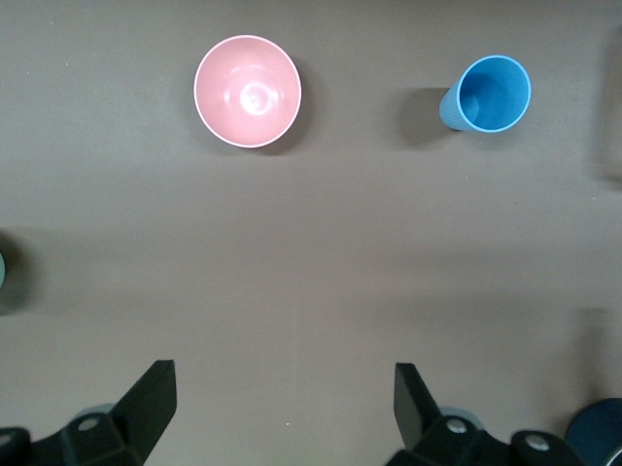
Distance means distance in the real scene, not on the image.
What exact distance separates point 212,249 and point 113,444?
476mm

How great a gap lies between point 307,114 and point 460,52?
224 millimetres

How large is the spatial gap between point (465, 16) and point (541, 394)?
0.578 meters

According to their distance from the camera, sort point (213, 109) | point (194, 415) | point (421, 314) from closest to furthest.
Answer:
point (213, 109)
point (421, 314)
point (194, 415)

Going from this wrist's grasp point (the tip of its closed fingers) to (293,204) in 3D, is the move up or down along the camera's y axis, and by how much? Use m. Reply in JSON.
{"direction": "up", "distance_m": 0.104}

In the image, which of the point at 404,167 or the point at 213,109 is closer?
the point at 213,109

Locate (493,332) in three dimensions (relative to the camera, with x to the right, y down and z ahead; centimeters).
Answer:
(27.7, 15.1, 57.5)

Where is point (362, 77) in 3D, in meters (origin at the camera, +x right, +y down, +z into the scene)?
(0.068, -0.218, 0.518)

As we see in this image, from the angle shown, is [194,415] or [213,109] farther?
[194,415]

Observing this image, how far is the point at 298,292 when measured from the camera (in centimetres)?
57.1

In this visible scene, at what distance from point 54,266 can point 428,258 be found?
56.7cm

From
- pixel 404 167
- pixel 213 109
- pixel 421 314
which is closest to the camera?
pixel 213 109

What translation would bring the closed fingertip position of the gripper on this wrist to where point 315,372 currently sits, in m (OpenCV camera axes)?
(0.014, 0.158, 0.429)

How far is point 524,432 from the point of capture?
0.100 metres

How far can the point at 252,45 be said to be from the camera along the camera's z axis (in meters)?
0.471

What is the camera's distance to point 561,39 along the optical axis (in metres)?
0.505

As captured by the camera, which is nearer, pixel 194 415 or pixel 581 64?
pixel 581 64

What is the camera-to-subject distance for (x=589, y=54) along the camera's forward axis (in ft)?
1.665

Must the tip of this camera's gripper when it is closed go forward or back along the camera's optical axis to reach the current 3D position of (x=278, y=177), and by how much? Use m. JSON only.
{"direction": "forward", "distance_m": 0.379}

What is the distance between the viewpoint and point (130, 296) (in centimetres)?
57.8

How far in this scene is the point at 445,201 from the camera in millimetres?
544

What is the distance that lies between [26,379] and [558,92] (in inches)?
36.11

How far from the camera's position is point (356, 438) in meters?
0.611

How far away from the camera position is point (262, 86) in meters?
0.509

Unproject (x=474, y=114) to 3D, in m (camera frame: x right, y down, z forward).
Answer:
(0.224, -0.168, 0.519)

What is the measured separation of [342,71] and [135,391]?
0.492m

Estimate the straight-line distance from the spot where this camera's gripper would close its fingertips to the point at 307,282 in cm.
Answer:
40.4
